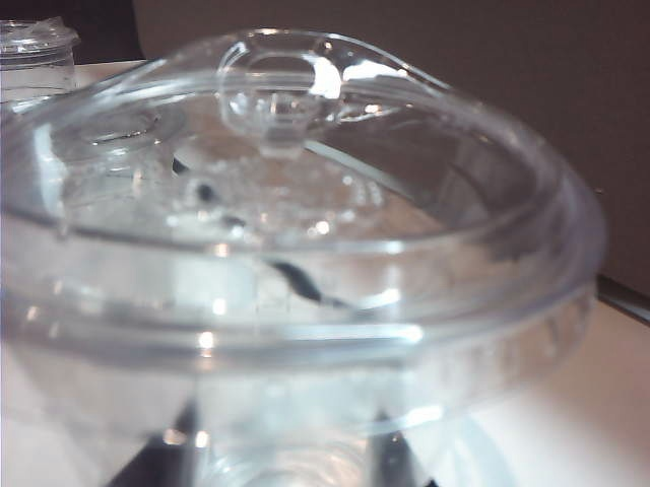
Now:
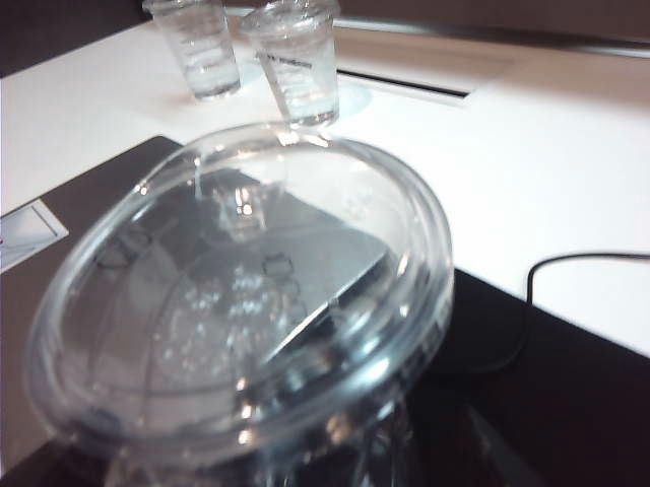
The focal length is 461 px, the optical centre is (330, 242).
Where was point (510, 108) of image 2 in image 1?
[492, 444]
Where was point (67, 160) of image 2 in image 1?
out of view
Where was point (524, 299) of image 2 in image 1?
out of view
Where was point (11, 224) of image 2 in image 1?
out of view
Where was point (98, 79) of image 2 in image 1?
out of view
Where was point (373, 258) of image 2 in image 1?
out of view
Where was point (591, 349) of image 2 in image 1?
out of view
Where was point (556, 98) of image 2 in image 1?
[591, 451]
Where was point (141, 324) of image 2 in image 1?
out of view
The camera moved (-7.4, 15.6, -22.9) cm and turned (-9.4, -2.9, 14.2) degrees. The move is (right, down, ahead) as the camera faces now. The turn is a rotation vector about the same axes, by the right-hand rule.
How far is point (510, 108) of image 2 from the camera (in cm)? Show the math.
Same point in image 1: (492, 444)
Lens distortion: small
Corrected for the turn = (492, 444) rotated by (9.4, 2.9, -14.2) degrees = (544, 317)
Parallax in y = 317 - 108 = 209 px
Pixels from centre = 317 - 242 = 75 px
Depth = (focal length × move down - pixels from centre × move ahead) / parallax = (461 × 15.6 - 75 × (-22.9)) / 209 = (7191.6 - (-1717.5)) / 209 = 8909.1 / 209 = 42.6 cm
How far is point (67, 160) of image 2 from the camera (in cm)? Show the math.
Same point in image 1: out of view, so can't triangulate
Depth by eye ≈ 54.1 cm
